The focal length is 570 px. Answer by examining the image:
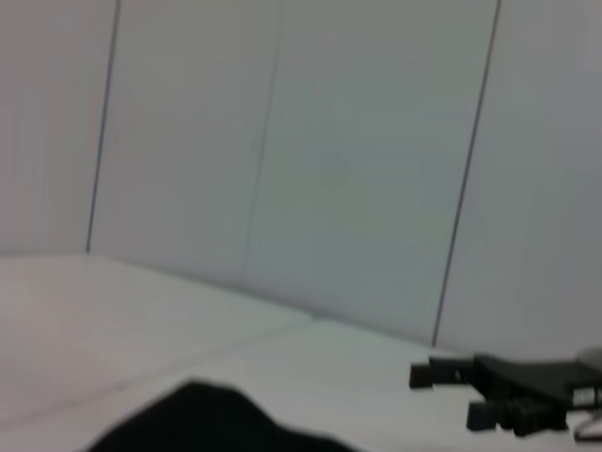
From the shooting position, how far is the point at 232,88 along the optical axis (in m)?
1.02

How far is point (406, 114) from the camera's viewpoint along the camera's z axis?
2.894 feet

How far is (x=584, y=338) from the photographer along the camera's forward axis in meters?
0.78

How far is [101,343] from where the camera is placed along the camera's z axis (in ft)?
2.21

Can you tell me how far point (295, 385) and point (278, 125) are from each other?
0.49 m

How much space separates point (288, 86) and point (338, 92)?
93 millimetres

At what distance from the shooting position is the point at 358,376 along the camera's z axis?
2.305 ft

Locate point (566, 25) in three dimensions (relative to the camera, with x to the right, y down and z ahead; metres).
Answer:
(0.371, -0.277, 0.789)

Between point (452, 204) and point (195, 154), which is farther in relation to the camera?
point (195, 154)

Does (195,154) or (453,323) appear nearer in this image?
(453,323)

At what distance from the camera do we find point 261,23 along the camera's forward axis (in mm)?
993

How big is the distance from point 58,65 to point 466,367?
0.90 metres

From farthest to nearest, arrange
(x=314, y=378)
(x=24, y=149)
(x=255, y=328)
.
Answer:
(x=24, y=149), (x=255, y=328), (x=314, y=378)

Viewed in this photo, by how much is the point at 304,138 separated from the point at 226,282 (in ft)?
0.97

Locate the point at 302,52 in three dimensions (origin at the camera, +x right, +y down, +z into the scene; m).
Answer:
(0.013, -0.295, 0.960)

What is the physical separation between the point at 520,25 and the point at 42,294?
2.561 feet

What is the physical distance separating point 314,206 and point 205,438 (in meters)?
0.53

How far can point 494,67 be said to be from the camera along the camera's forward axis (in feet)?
2.71

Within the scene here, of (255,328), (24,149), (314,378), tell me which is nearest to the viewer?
(314,378)

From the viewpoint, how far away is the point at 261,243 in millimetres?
1006

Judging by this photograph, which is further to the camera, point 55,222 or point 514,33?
point 55,222

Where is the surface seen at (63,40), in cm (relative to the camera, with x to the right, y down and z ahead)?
(-41.5, -33.8, 103.9)

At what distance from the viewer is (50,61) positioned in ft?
3.37
